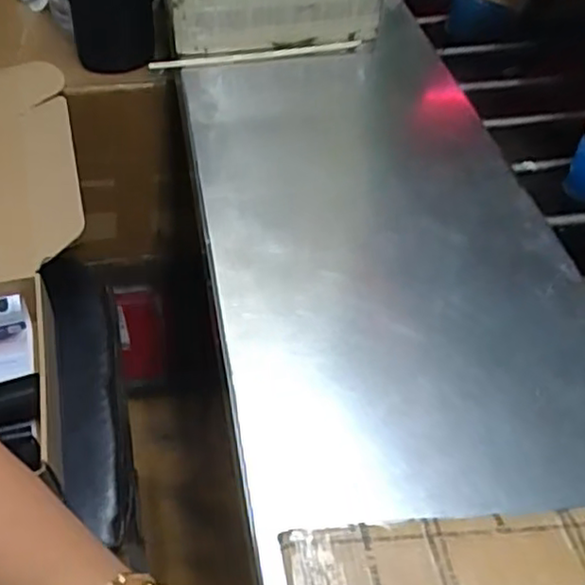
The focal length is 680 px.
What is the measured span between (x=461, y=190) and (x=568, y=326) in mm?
127

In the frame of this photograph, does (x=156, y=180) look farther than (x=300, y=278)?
Yes

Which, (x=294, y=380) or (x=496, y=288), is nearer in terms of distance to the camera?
(x=294, y=380)

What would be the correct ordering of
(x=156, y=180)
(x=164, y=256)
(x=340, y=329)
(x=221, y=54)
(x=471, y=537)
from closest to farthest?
(x=471, y=537)
(x=340, y=329)
(x=221, y=54)
(x=156, y=180)
(x=164, y=256)

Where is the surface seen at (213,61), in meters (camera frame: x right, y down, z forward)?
(-0.078, -0.224, 0.647)

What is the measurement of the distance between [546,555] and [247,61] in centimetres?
48.9

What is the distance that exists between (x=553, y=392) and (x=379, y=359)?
0.314 feet

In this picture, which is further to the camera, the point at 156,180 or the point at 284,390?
the point at 156,180

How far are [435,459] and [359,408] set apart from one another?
4.7cm

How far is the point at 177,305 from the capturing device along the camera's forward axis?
111.0 centimetres

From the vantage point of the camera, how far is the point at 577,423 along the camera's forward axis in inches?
15.90

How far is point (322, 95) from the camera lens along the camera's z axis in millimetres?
677

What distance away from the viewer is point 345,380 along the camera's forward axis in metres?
0.410

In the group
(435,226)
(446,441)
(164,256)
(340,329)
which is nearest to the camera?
(446,441)

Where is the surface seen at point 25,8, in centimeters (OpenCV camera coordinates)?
(-36.2, -38.7, 86.2)

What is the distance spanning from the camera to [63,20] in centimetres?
82.2

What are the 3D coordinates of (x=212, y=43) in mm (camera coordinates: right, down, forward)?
(-78, -237, 634)

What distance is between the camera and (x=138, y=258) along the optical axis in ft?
3.215

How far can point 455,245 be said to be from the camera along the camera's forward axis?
1.600 ft

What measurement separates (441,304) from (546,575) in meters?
0.171

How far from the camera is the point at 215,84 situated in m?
0.662

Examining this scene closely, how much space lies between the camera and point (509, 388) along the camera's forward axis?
41.7 centimetres

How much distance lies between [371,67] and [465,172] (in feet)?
0.630
